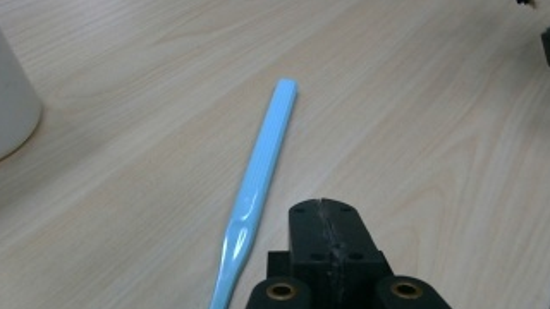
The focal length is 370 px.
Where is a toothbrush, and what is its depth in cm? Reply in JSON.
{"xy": [258, 179], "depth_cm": 17.3}
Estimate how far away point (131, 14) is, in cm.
26.1
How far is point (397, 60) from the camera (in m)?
0.257
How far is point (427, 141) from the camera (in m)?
0.210
